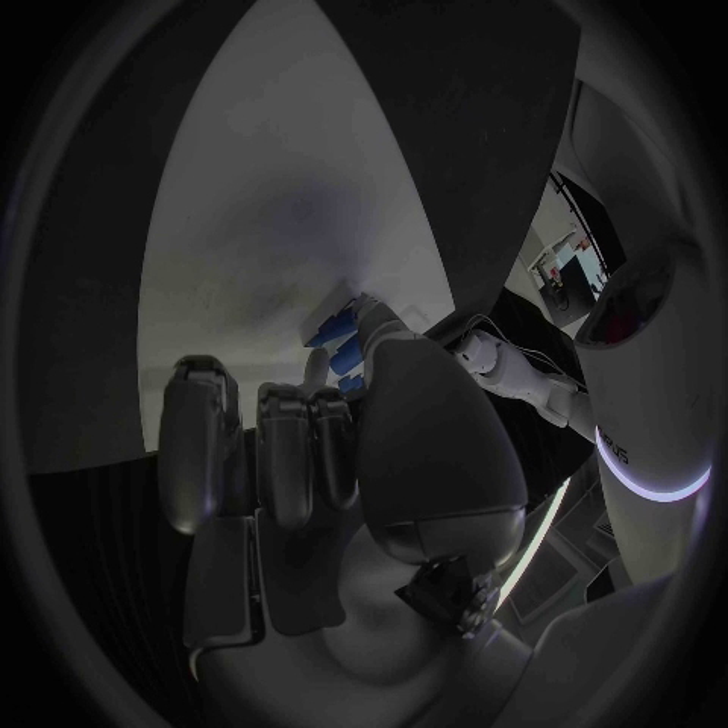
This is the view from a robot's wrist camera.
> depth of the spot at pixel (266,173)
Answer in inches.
approx. 2.4 in
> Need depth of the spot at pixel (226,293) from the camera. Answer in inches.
approx. 3.7 in
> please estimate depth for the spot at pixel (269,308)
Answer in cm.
approx. 12.2 cm
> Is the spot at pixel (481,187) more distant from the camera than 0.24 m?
no
